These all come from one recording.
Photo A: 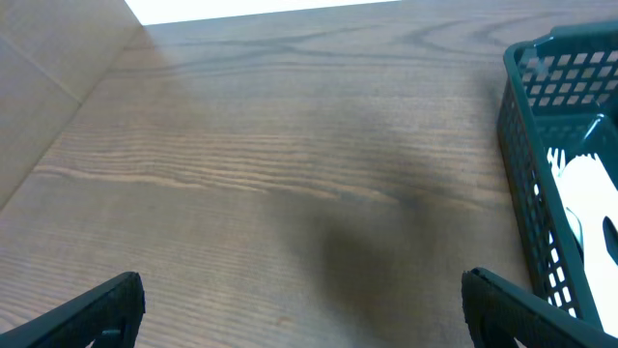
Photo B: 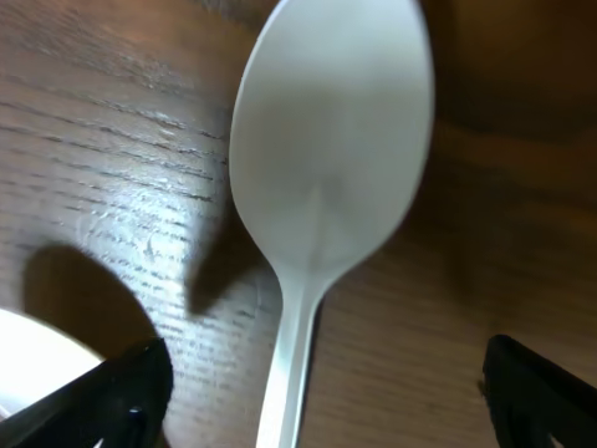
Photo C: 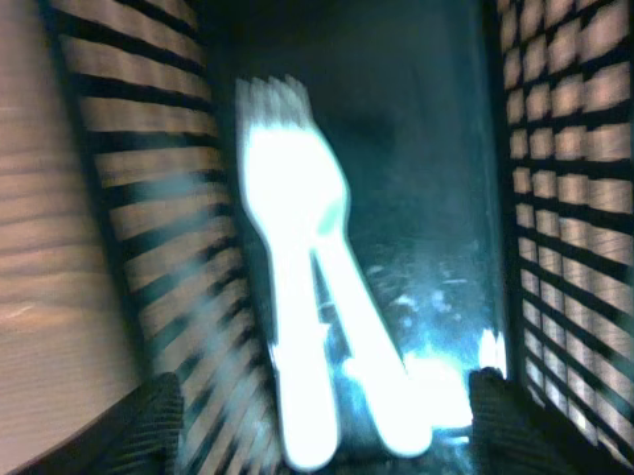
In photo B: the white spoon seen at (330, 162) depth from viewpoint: 8 cm
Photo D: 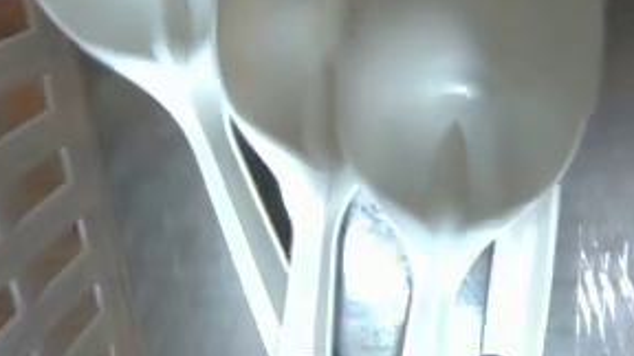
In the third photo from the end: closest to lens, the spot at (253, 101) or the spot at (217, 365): The spot at (253, 101)
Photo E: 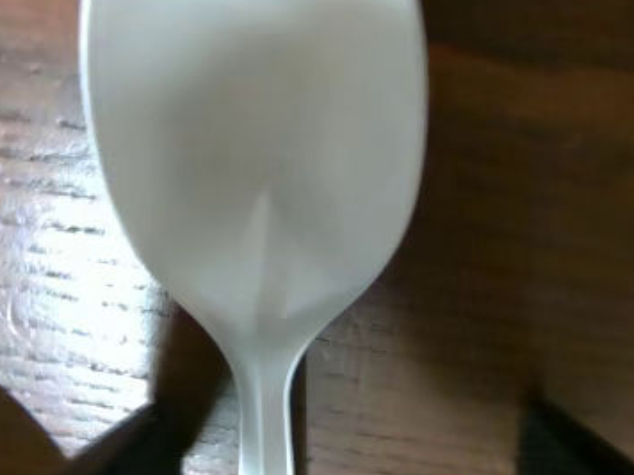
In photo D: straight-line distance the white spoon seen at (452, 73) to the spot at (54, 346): 8 cm
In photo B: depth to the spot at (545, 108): 8 cm
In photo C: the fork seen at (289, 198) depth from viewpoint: 17 cm
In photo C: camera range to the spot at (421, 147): 17 cm
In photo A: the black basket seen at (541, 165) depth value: 21 cm
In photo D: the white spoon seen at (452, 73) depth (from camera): 9 cm
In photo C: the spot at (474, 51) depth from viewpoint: 16 cm
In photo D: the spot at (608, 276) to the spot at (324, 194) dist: 6 cm
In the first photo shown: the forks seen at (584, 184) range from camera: 27 cm
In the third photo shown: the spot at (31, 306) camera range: 20 cm
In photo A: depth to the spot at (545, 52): 26 cm
